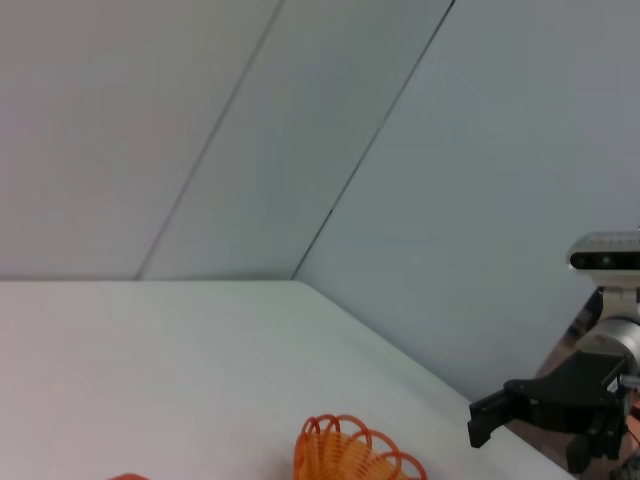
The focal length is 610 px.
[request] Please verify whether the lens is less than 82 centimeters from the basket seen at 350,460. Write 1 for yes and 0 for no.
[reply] 1
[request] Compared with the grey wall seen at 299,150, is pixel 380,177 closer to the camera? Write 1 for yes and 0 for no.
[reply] 0
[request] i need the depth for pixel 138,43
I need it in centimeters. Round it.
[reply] Depth: 48 centimeters.
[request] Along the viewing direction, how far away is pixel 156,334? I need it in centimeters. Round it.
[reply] About 56 centimeters.
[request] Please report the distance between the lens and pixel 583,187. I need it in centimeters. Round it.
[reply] Its depth is about 83 centimeters.
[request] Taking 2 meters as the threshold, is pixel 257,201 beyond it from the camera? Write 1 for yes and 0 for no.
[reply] 0
